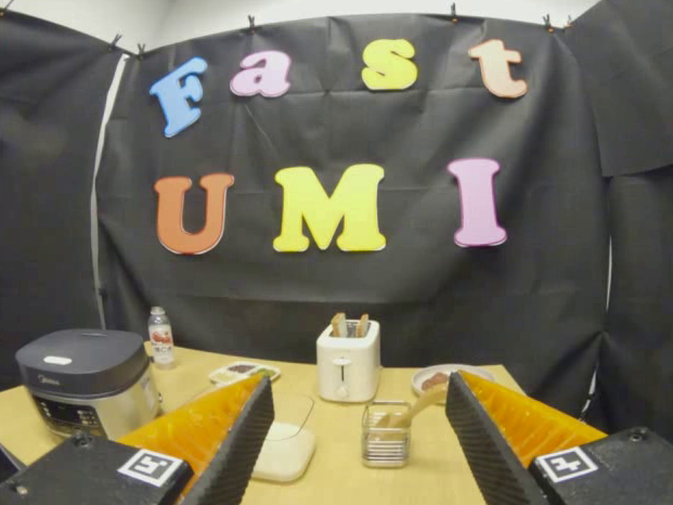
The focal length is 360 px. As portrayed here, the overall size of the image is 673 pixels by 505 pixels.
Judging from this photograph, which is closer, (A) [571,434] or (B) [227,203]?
(A) [571,434]

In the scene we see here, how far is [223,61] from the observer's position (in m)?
1.179

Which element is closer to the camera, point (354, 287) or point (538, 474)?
point (538, 474)

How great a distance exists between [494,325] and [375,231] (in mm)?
495

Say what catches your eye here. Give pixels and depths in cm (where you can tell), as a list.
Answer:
- mesh chopstick holder (387, 435)
- rice box (287, 448): 49.2 cm
- divided dish (242, 373)
- wooden spoon (421, 405): 44.0 cm
- small bottle (159, 336): 84.6 cm
- cooker (85, 377): 39.2 cm

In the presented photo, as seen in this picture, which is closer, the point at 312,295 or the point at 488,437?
the point at 488,437

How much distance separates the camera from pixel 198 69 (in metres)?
1.189

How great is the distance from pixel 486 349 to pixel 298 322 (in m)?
0.591

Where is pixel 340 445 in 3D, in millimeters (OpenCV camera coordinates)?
(3, 393, 535)

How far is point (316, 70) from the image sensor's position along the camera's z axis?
1.131 m

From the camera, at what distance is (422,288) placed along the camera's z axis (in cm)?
99.8

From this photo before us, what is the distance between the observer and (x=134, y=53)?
4.021ft

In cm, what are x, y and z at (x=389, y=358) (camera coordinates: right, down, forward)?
(16.0, 36.8, 101.2)

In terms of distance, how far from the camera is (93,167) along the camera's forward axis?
1.077 m

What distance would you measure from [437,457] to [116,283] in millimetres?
1282

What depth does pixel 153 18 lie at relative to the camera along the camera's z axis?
1344 millimetres

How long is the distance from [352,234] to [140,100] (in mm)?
1160

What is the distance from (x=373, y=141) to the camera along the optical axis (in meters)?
1.096
